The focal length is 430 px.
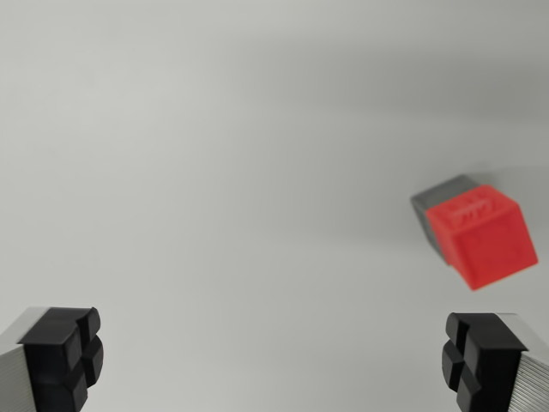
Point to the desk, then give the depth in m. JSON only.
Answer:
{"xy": [214, 154], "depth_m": 0.413}

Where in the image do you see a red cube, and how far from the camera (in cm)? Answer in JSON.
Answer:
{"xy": [485, 236], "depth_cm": 32.9}

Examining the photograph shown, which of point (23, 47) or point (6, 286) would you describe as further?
point (6, 286)

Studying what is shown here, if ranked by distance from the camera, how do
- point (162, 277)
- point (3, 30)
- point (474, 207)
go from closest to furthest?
point (474, 207) < point (3, 30) < point (162, 277)

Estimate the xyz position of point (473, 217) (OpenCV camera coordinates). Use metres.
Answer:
(0.146, 0.008, 0.332)

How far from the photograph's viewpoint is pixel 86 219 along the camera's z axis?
1.421 ft

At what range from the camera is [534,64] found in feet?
1.27

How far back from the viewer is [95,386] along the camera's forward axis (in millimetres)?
495

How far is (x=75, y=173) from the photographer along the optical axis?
1.374ft

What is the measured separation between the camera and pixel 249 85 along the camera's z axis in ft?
1.29

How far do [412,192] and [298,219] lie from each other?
114 mm

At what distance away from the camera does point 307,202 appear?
428 mm

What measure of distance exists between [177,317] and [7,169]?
0.724 feet

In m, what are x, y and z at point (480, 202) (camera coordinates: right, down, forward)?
(0.158, -0.004, 0.347)

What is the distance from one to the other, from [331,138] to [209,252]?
0.17 m

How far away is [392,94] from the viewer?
0.40 metres

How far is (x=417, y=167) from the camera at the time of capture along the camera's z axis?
1.369ft

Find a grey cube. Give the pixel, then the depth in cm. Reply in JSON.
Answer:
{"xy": [439, 199], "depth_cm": 39.5}

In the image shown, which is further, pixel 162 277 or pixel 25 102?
pixel 162 277
